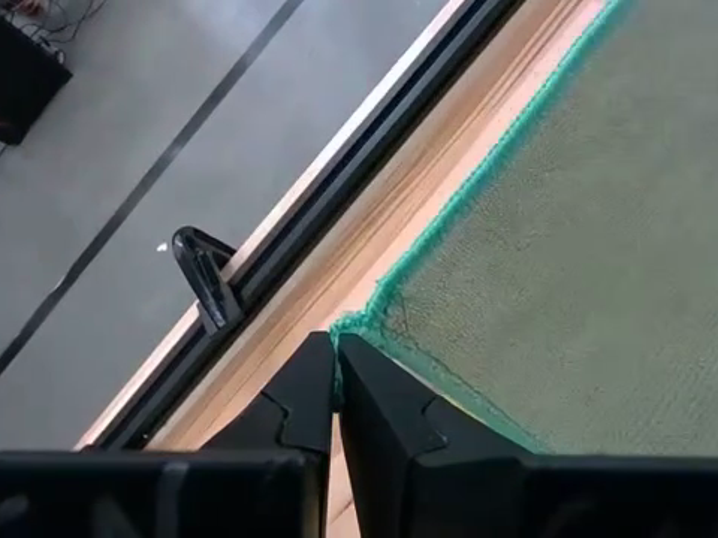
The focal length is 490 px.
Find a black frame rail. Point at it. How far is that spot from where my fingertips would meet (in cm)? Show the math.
Where the fingertips would meet: at (343, 359), depth ≈ 11.0 cm
Black frame rail: at (476, 23), depth ≈ 27.8 cm
Forward = object depth − fingertip depth = 27.8 − 11.0 = 16.8 cm
Right of the fingertips ≈ 9.3 cm
Down from the fingertips ≈ -16.5 cm
Straight-line distance = √(forward² + right² + down²) = √(16.8² + 9.3² + (-16.5)²) = 25.3 cm
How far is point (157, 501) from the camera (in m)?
0.034
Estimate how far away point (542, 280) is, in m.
0.230
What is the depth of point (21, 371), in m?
1.787
